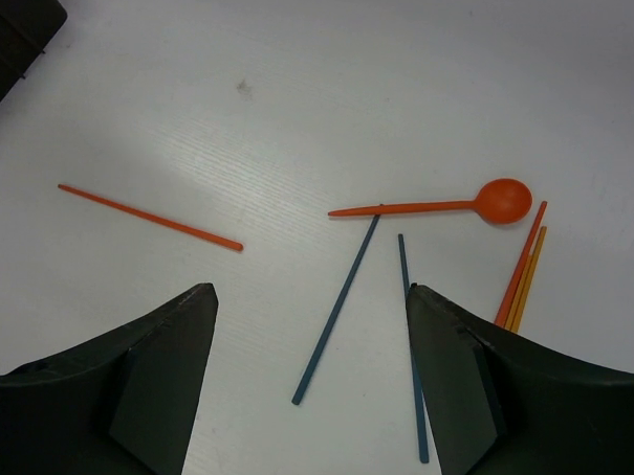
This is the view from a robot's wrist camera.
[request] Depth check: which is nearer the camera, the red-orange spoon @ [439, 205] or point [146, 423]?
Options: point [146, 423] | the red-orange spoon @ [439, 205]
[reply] point [146, 423]
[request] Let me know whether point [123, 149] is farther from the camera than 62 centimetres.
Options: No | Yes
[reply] No
